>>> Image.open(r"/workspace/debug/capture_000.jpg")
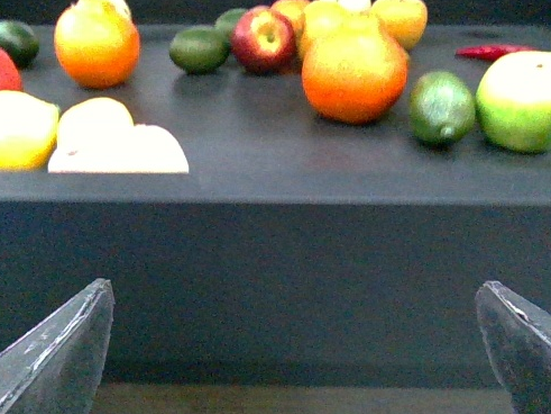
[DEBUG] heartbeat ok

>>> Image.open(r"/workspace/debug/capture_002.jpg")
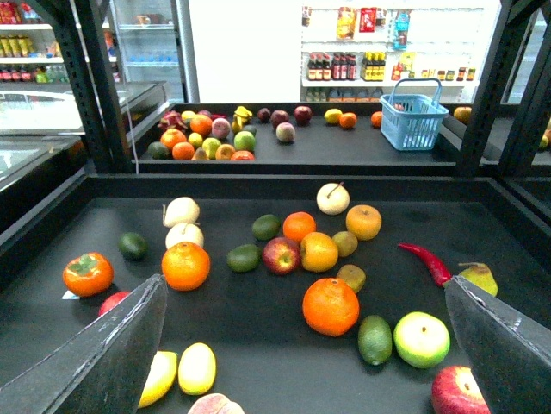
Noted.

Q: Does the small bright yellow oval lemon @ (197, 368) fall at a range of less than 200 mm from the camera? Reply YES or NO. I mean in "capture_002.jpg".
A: NO
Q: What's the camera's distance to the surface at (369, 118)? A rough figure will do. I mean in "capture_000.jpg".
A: 413 mm
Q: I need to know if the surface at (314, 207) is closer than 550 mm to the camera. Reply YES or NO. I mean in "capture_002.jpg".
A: NO
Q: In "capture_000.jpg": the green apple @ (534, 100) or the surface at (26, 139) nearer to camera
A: the surface at (26, 139)
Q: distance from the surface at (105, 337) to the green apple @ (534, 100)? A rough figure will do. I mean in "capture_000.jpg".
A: 352 mm
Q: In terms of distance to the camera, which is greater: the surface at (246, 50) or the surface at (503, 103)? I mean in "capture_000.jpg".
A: the surface at (246, 50)
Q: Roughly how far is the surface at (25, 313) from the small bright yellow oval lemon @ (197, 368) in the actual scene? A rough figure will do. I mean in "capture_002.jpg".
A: 387 mm
